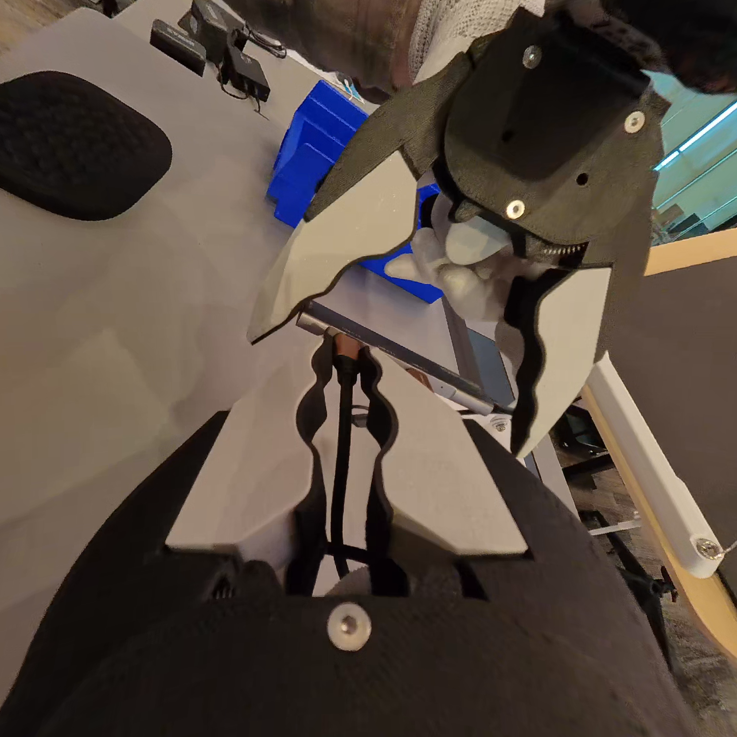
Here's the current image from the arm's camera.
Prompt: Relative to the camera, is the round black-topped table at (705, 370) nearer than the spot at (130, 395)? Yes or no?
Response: No

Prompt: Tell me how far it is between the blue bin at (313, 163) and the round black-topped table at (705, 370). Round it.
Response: 41 cm

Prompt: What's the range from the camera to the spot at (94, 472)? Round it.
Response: 21 cm

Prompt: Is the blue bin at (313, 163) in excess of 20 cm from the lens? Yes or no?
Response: Yes

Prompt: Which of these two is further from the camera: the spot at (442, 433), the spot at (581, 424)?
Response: The spot at (581, 424)

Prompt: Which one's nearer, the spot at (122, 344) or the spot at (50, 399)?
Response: The spot at (50, 399)

